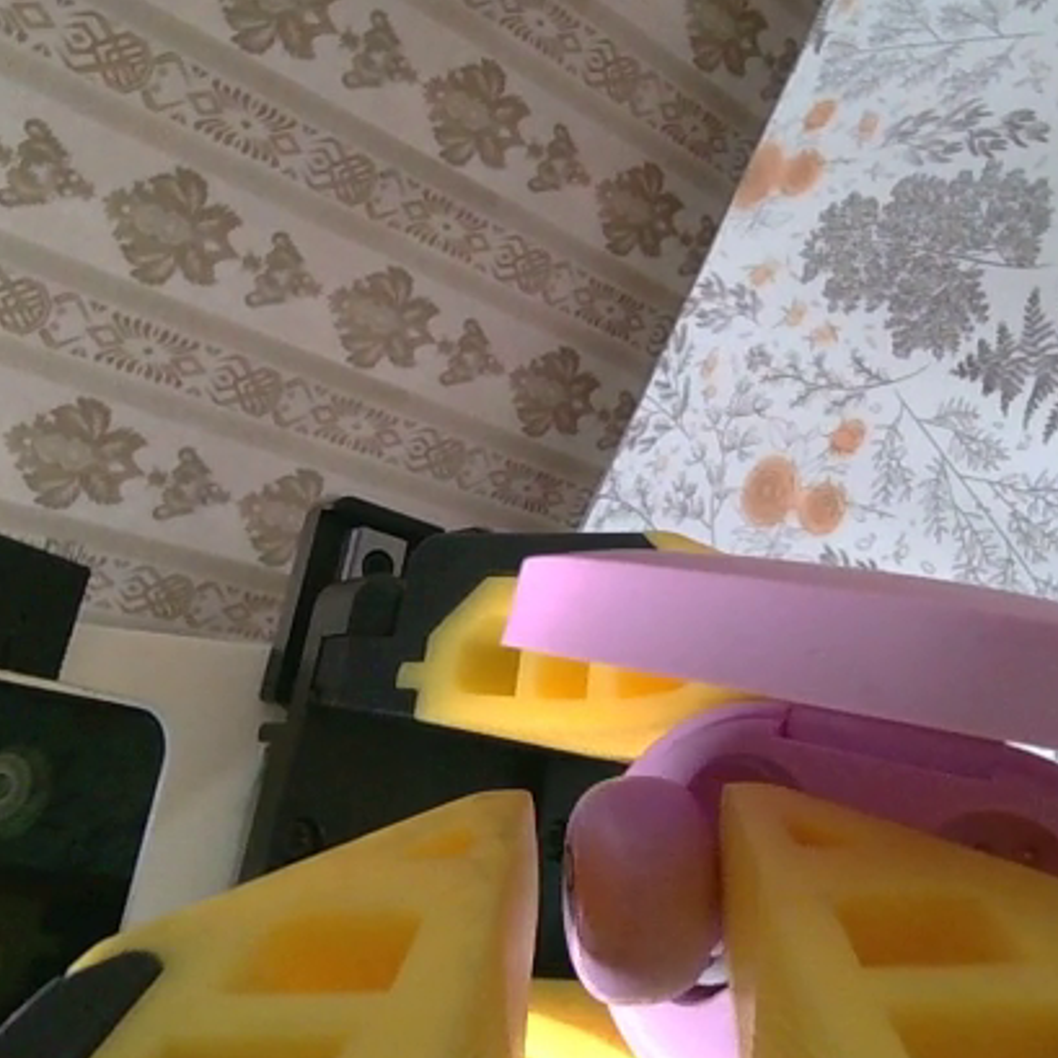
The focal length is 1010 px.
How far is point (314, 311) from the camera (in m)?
0.624
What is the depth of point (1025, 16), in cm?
51.9
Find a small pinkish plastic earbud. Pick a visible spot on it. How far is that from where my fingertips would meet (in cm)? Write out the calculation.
Where the fingertips would meet: at (630, 834), depth ≈ 9.3 cm
Small pinkish plastic earbud: at (642, 852), depth ≈ 8.1 cm
Ahead = object depth − fingertip depth = 8.1 − 9.3 = -1.2 cm
Right of the fingertips ≈ 0.1 cm
Down from the fingertips ≈ -0.3 cm
Total distance = √(ahead² + right² + down²) = √((-1.2)² + 0.1² + (-0.3)²) = 1.2 cm
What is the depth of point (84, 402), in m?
0.572
